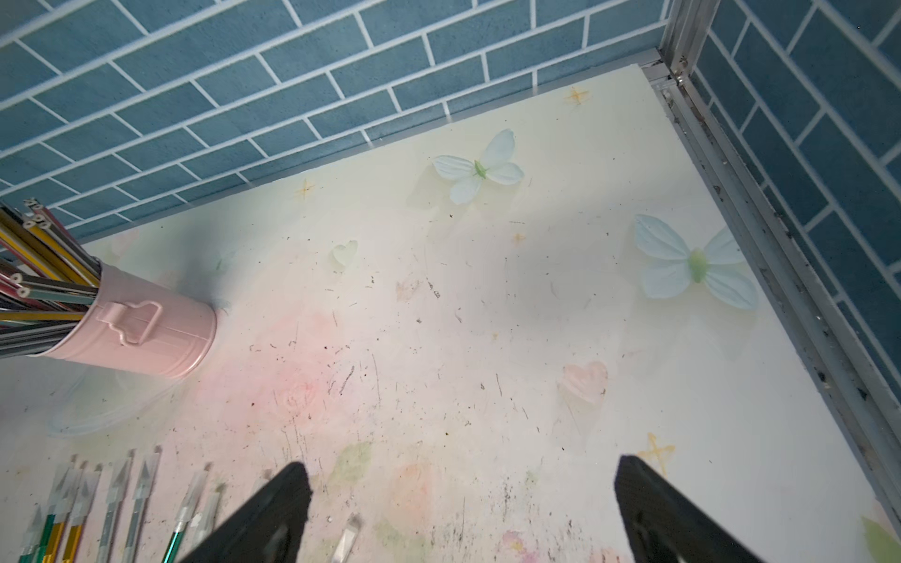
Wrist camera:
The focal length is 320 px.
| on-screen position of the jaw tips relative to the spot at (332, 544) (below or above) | above |
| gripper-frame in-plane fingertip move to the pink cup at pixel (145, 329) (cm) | 31.5 to the left and 8.7 down |
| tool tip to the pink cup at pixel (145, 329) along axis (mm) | 205 |
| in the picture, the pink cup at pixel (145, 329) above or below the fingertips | above |
